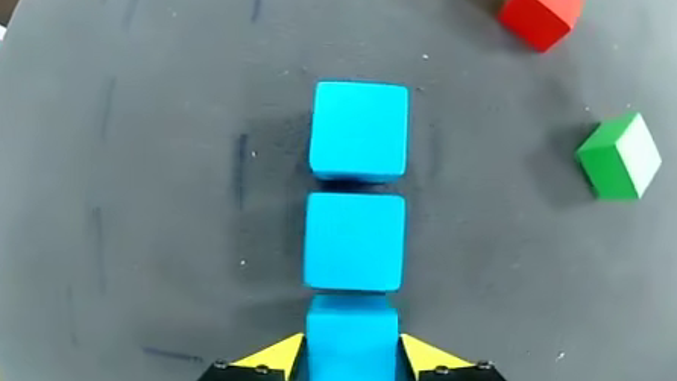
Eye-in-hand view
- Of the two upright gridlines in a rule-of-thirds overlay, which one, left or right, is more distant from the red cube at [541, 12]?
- left
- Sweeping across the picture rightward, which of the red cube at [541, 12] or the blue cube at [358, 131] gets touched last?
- the red cube
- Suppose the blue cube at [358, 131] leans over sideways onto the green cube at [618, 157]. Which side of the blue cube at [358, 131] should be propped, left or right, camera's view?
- right
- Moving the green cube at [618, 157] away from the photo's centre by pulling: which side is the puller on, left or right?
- right
